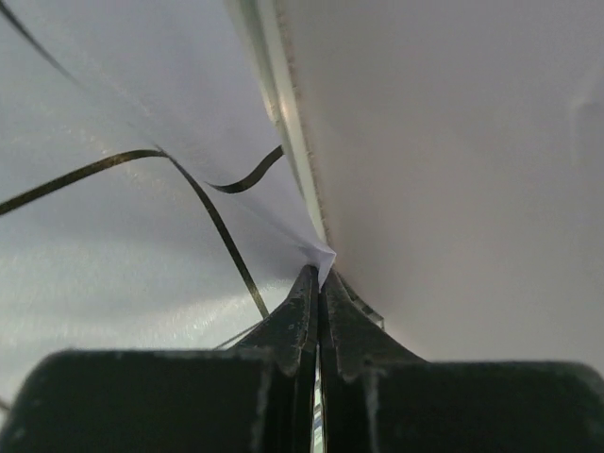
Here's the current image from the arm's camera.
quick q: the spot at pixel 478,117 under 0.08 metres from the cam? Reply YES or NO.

NO.

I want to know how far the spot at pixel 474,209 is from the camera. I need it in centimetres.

16.2 centimetres.

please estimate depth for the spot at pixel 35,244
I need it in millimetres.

193 millimetres.

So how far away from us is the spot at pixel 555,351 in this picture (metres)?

0.168 metres.

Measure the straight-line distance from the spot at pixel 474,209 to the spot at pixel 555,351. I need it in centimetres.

7.3 centimetres.

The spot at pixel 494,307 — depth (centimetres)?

18.7 centimetres.

